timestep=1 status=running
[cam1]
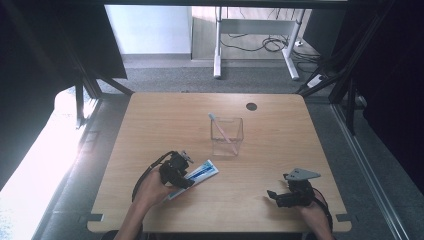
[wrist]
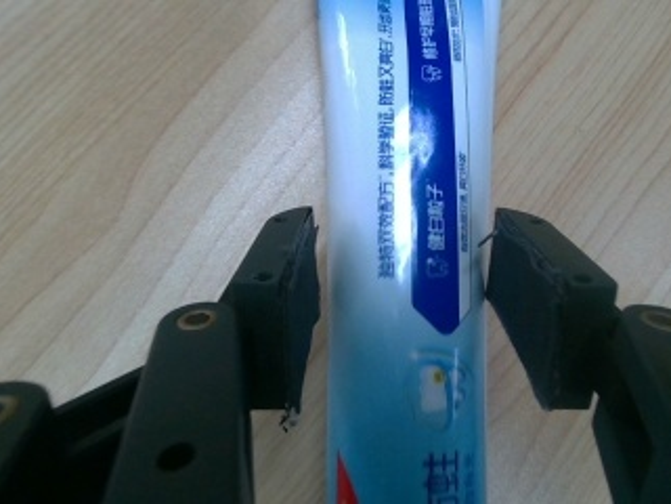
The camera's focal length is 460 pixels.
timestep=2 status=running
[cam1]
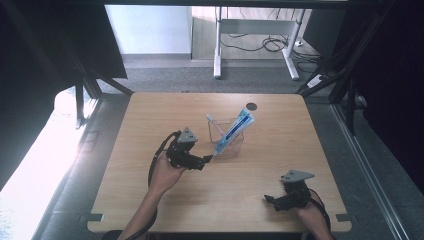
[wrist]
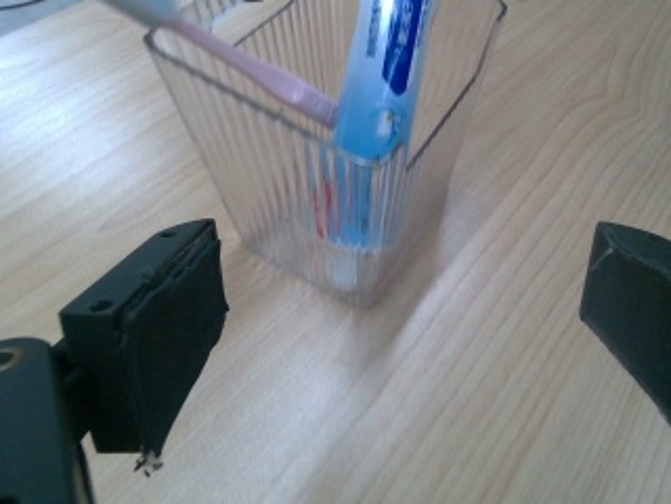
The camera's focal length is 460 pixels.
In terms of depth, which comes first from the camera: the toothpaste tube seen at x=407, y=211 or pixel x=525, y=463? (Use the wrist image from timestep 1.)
The toothpaste tube seen at x=407, y=211
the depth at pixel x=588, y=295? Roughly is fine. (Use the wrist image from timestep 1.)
0.07m
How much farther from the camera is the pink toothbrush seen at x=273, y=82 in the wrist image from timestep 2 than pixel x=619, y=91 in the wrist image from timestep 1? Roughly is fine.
0.05m
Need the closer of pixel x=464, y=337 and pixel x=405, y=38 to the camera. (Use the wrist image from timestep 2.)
Pixel x=405, y=38
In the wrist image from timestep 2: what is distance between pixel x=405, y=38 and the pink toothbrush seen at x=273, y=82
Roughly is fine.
0.06m
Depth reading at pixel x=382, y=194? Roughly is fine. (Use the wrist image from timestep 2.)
0.16m
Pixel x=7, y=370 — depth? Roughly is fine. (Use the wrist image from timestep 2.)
0.07m
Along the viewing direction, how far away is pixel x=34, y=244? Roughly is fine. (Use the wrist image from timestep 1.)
0.13m
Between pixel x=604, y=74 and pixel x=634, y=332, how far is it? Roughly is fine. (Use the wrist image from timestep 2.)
0.31m
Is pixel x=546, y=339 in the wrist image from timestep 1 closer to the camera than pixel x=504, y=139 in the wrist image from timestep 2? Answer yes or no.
Yes
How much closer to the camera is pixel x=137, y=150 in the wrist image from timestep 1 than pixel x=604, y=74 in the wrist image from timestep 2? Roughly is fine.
0.18m
